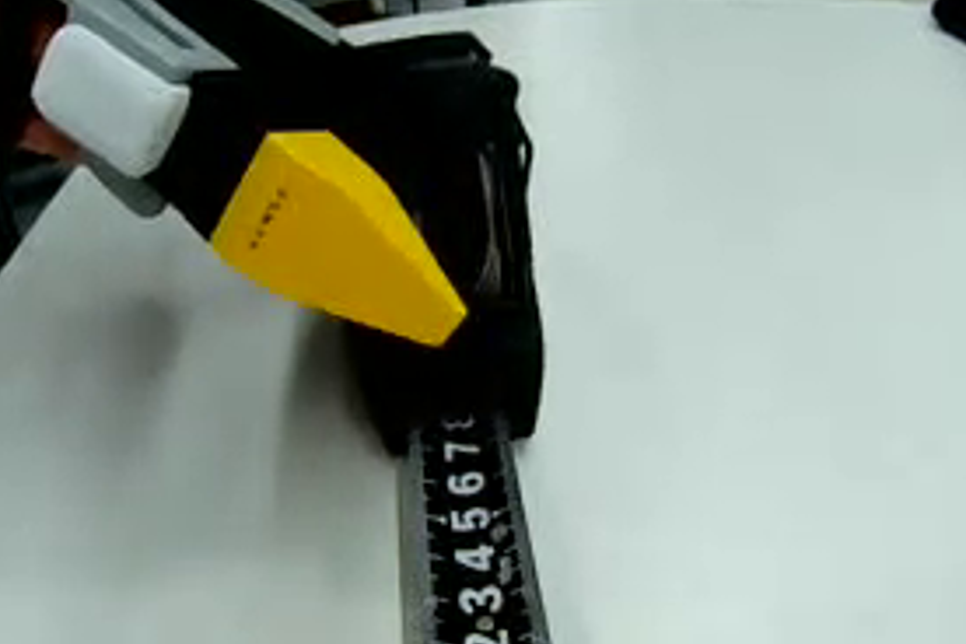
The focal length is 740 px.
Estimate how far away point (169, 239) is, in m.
0.288
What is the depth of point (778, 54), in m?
0.406
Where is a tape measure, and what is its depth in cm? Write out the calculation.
Location: (467, 547)
Opposite edges: (412, 607), (536, 584)
Span in pixels = sqrt((536 - 412)**2 + (607 - 584)**2) = 126 px
Real span ~ 2.3 cm
Depth = focal length * real span / span in pixels = 740 * 2.3 / 126 = 13.5 cm
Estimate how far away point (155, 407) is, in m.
0.209
